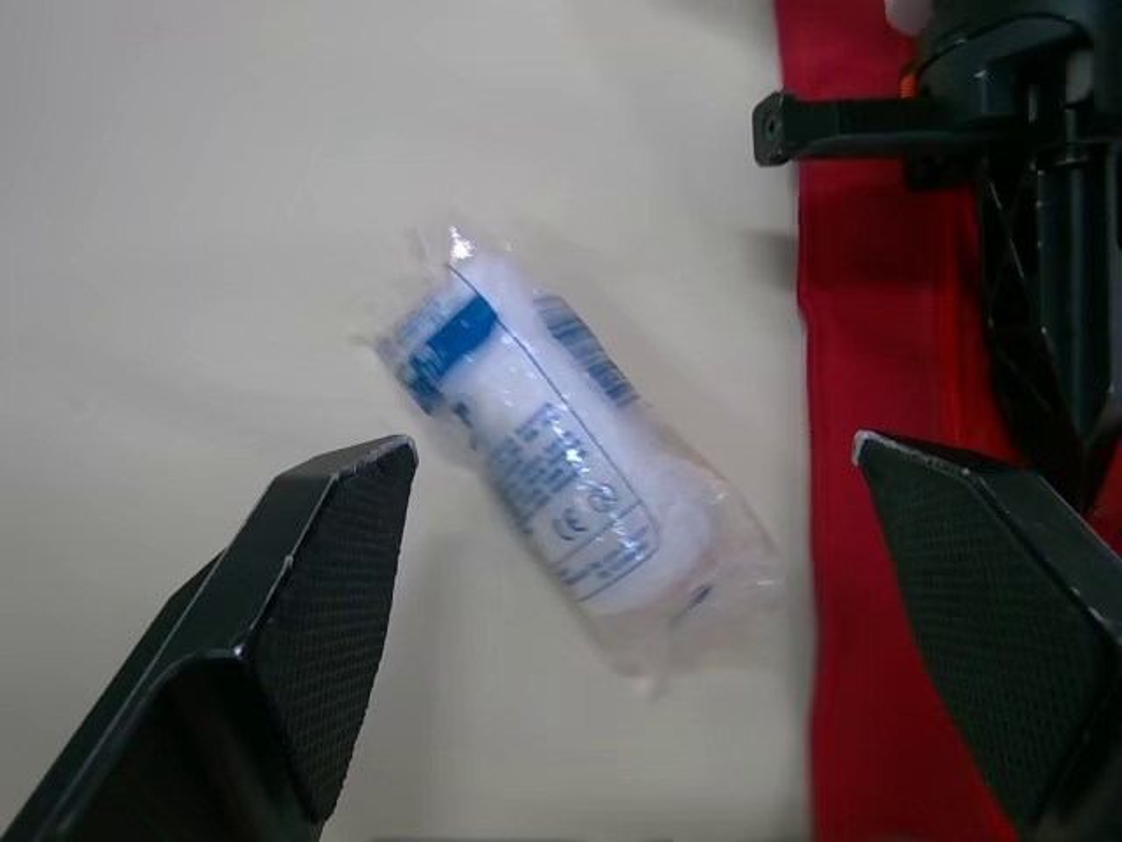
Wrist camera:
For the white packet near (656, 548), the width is 1.3 inches.
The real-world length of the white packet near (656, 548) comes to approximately 4.0 inches.
